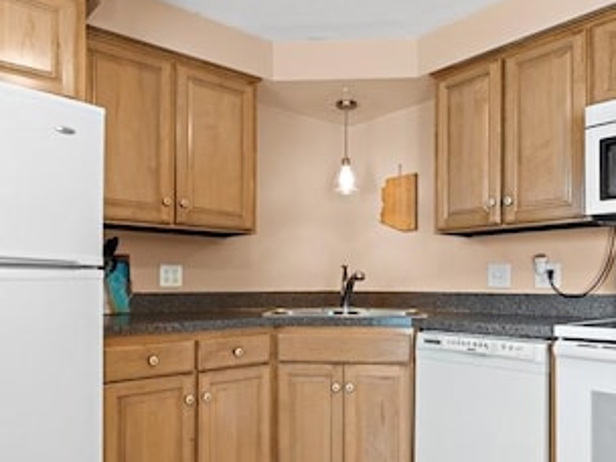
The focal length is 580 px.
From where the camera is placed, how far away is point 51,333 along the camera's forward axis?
1749 millimetres

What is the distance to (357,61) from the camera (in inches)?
116

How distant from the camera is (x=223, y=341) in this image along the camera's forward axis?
7.78 feet

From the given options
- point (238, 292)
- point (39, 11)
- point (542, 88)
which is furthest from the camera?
point (238, 292)

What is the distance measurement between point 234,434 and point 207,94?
1.53 metres

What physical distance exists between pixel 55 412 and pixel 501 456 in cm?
157

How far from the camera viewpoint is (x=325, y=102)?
3.29m

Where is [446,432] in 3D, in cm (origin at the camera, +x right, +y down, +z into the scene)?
(57, 83, 229)

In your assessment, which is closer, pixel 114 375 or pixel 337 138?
pixel 114 375

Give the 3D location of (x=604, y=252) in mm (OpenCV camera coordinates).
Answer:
(1252, 98, 2411)

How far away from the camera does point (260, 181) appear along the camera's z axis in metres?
3.31

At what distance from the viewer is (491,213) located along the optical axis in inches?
100

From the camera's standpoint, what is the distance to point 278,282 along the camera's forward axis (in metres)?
3.29

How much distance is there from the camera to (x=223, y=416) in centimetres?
234

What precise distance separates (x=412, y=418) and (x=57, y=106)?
5.93ft

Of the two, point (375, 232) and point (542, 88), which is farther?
point (375, 232)

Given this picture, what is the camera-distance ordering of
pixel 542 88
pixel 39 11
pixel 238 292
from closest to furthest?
pixel 39 11 < pixel 542 88 < pixel 238 292

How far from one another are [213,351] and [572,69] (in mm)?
1801

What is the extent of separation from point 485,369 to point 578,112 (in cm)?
106

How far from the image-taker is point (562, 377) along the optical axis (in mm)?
1917

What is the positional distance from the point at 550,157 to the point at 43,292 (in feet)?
6.35

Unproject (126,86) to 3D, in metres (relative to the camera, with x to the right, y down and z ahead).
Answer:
(-0.74, -0.58, 2.49)

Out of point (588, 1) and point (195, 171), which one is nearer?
point (588, 1)
